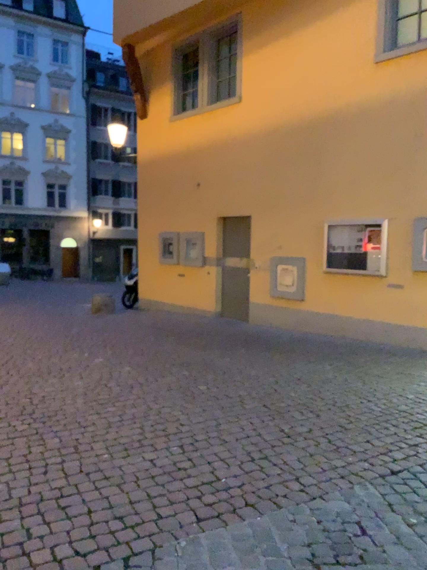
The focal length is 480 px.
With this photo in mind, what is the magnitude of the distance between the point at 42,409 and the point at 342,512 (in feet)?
8.33

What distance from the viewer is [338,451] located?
10.6ft

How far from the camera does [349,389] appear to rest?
465 centimetres

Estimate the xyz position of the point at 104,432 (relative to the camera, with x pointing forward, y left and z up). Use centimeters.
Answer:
(351, 80, -113)

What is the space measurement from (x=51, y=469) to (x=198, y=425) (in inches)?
46.4

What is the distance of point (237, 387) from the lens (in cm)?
471

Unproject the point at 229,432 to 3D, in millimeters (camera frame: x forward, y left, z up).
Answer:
(3580, -124, -1152)

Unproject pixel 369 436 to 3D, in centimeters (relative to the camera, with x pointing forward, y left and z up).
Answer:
(352, -116, -117)

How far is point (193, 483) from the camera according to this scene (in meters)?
2.78

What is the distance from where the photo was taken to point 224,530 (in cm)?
233

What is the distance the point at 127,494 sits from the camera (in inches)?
104

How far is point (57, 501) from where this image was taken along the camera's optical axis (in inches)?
101

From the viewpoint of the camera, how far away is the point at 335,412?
4.03 meters

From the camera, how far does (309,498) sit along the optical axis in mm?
2629

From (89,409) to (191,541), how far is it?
196 centimetres
